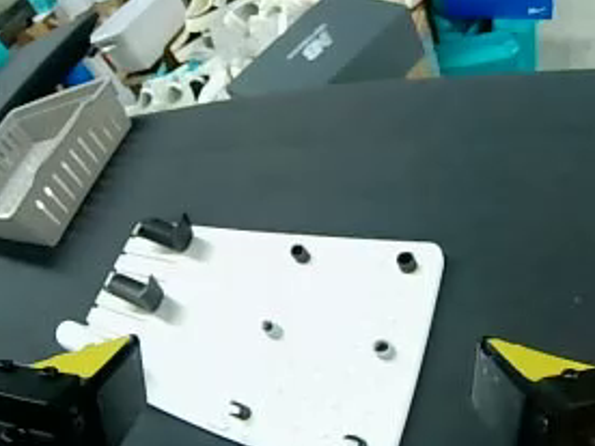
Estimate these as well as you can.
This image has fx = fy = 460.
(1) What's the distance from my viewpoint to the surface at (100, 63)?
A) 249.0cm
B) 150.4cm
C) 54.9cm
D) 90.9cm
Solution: B
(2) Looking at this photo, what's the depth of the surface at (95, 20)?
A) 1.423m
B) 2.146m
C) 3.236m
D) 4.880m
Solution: A
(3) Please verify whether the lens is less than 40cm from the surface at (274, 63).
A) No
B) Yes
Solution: A
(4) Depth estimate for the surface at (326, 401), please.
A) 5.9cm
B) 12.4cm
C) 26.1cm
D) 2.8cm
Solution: C
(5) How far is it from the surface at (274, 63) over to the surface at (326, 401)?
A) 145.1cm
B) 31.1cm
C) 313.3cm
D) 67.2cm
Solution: D
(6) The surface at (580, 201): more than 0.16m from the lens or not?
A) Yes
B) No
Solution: A
